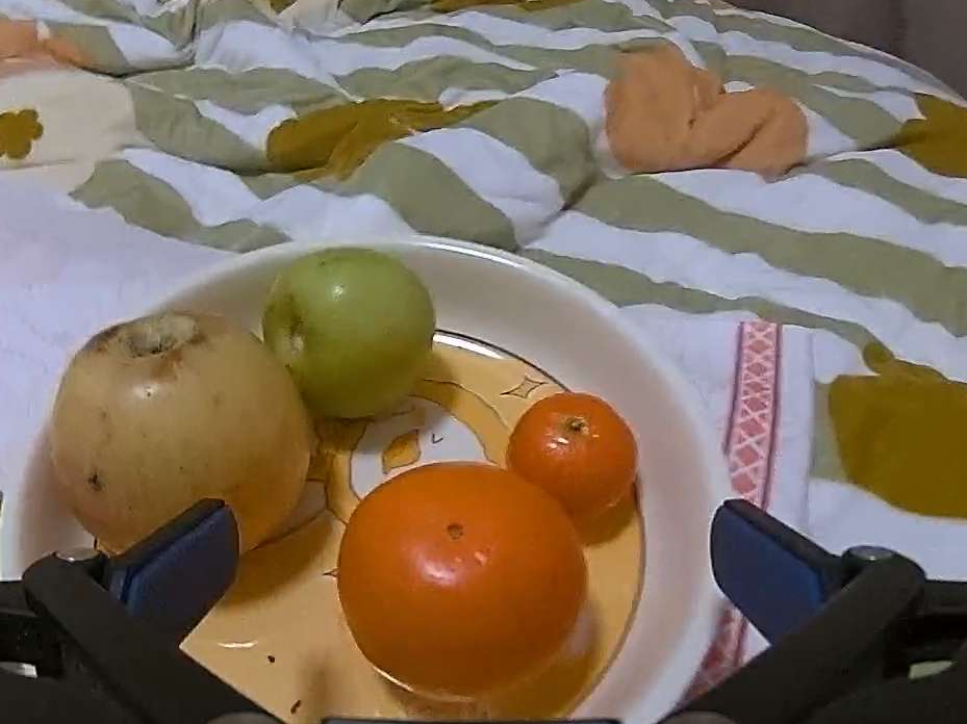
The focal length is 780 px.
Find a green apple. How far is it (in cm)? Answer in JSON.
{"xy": [350, 331], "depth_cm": 22.3}
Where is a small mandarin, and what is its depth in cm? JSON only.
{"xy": [574, 453], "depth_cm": 20.8}
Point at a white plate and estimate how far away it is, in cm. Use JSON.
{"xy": [609, 355], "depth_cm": 24.5}
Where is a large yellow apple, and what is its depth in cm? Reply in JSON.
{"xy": [178, 424], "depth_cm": 17.6}
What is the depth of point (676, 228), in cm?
66.6
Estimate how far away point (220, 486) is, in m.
0.18
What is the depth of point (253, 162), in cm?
71.0
